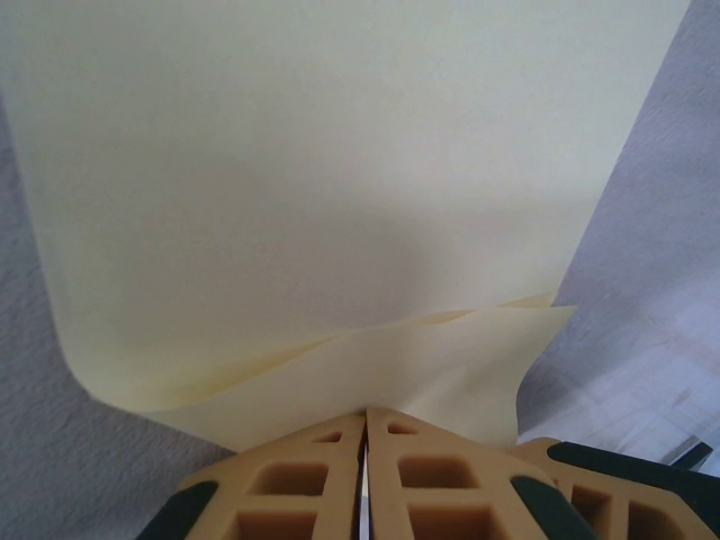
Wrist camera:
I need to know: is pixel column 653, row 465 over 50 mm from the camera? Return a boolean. true
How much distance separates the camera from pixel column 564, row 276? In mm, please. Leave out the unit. 108
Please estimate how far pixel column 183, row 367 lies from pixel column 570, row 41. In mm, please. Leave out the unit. 79
